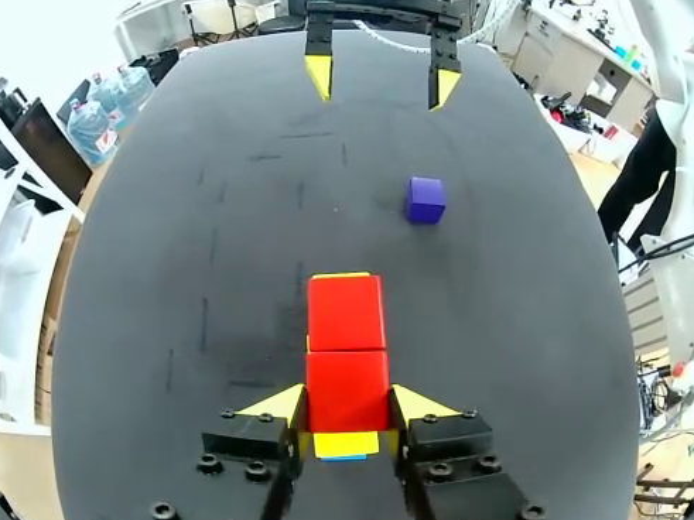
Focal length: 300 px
Prompt: The spot at (322, 444) or the spot at (390, 240): which one is farther away from the camera?
Response: the spot at (390, 240)

Prompt: Need depth of the spot at (239, 406) from the camera.
Response: 7.9 inches

Prompt: What's the depth of the spot at (245, 151) in this frame?
Response: 12.5 inches

Prompt: Give the 3D distance separating the spot at (390, 240) and the spot at (239, 406).
Response: 7.6 inches

